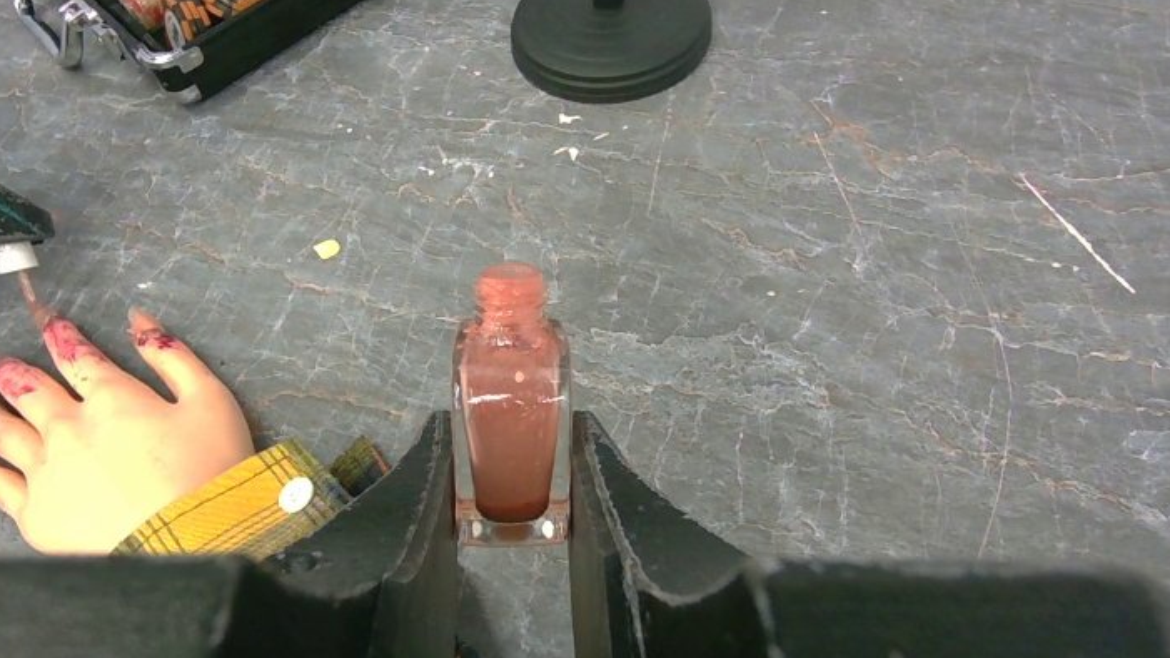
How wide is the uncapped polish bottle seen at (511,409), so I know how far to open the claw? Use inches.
0.8 in
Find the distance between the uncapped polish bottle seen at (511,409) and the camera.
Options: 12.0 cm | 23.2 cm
12.0 cm
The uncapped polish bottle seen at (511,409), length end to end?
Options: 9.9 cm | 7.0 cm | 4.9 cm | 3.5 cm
4.9 cm
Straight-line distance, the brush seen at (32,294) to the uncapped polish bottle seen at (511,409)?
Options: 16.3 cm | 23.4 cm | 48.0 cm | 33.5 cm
33.5 cm
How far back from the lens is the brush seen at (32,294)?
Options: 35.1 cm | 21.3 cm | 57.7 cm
35.1 cm
